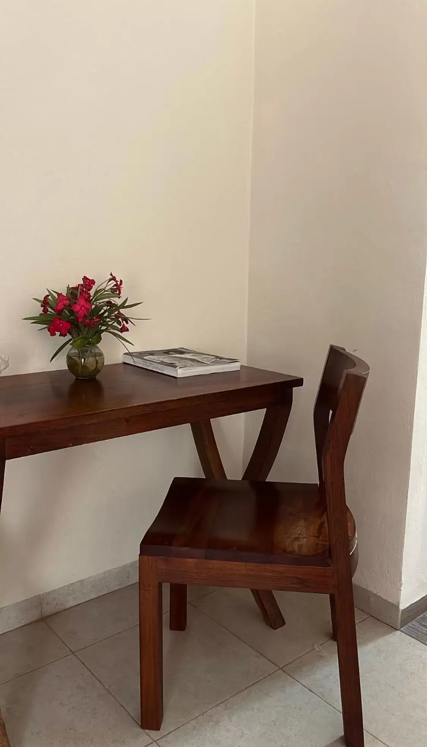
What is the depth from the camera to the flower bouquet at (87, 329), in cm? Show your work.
Edge pixels: (50, 362), (126, 297)
Real size across the line of sight: about 25.3 cm
Size in pixels = sqrt((126 - 50)^2 + (362 - 297)^2) = 100 px
Focal length: about 590 px
Depth = focal length * real size / size in pixels = 590 * 25.3 / 100 = 149.3 cm
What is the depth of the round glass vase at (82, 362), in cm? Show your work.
Edge pixels: (66, 361), (104, 361)
Real size across the line of sight: about 9.8 cm
Size in pixels = 104 - 66 = 38 px
Depth = focal length * real size / size in pixels = 590 * 9.8 / 38 = 152.2 cm
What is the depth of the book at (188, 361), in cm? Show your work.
Edge pixels: (123, 362), (240, 362)
Real size across the line of sight: about 33.1 cm
Size in pixels = 240 - 123 = 117 px
Depth = focal length * real size / size in pixels = 590 * 33.1 / 117 = 166.9 cm
